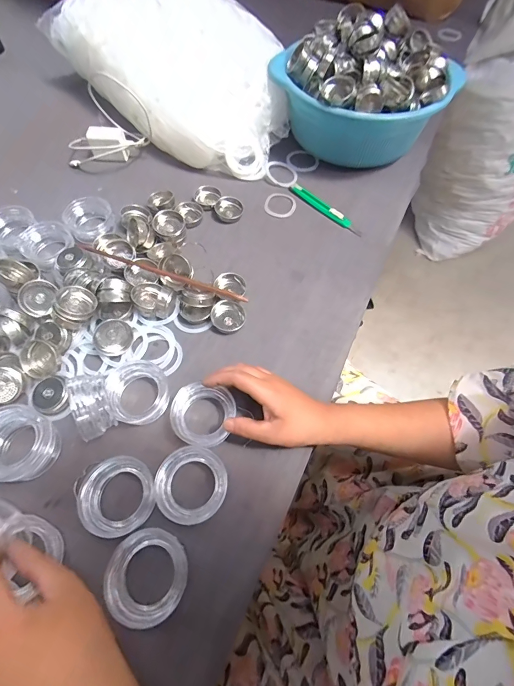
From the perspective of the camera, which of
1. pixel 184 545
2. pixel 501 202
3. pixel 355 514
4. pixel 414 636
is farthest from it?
pixel 501 202

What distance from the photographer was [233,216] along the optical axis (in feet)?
1.828

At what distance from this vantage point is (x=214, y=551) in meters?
0.343

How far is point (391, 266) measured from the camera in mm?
1342

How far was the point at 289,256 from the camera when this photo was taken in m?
0.525

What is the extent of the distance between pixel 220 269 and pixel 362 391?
0.916 ft

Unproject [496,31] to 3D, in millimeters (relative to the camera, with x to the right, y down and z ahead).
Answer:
(642, -841, 901)

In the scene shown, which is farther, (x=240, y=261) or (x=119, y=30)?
(x=119, y=30)

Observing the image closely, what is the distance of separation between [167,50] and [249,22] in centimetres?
14.7

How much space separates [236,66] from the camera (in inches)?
22.34

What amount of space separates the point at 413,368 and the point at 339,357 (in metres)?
0.859

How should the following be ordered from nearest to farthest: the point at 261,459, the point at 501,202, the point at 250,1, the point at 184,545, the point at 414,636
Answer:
the point at 414,636
the point at 184,545
the point at 261,459
the point at 250,1
the point at 501,202

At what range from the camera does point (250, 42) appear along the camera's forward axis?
0.572m

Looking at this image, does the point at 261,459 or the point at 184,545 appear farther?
the point at 261,459

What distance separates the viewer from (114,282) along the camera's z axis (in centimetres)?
43.9

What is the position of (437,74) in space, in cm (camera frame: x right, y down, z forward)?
(29.1, -43.4, 54.4)

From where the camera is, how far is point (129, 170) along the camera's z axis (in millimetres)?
606

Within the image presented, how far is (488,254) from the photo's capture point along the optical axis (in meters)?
1.423

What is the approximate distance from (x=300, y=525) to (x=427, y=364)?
83.3 centimetres

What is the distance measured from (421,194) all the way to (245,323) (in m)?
1.189

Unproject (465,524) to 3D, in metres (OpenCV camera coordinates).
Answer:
(0.149, 0.128, 0.259)

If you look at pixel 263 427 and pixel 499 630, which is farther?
pixel 263 427

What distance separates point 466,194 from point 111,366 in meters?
1.358
